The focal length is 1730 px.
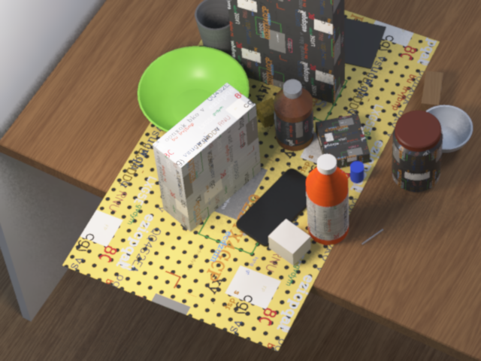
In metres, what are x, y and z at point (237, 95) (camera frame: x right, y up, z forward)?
(-0.004, 0.136, 2.761)

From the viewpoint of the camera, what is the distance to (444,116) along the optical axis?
2929 millimetres

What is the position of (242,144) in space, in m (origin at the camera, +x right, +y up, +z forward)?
(0.003, 0.058, 2.798)

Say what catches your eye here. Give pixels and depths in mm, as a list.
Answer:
- bowl [186,83]: 3008 mm
- block [289,242]: 2781 mm

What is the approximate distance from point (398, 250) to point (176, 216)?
368 mm

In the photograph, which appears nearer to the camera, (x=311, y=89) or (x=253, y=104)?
(x=253, y=104)

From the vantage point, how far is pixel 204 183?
2780mm

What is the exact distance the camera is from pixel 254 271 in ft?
9.176

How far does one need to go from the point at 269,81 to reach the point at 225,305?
0.444m

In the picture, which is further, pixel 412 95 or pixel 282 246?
pixel 412 95

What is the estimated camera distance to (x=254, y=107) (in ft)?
9.033

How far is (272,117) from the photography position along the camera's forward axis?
2.940 metres

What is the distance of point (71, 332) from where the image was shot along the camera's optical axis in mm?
3488

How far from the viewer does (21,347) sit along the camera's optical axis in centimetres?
347.6

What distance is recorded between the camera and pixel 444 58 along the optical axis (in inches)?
118.83

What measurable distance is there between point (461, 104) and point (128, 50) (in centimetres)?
59.4

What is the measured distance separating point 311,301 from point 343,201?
0.796 m
